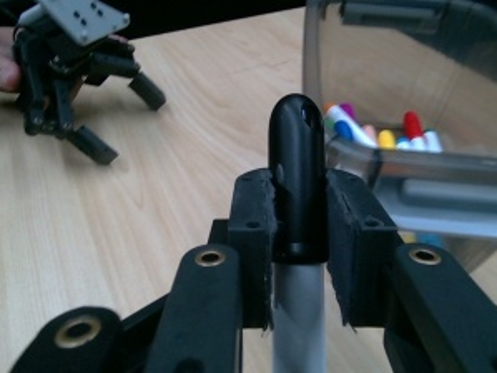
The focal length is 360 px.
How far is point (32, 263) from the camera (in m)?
0.26
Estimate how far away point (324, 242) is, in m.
0.10
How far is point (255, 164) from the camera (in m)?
0.35
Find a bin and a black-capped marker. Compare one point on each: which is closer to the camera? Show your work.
Bin: pixel (449, 82), depth ≈ 35.0 cm
Black-capped marker: pixel (295, 174), depth ≈ 10.1 cm
Depths: 10.1 < 35.0
Closer to the camera: black-capped marker
